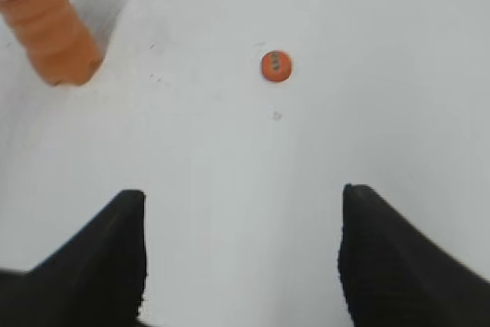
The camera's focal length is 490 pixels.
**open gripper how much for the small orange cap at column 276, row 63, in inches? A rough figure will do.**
Roughly 1 in.

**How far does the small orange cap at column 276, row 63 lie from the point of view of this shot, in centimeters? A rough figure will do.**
Roughly 46 cm.

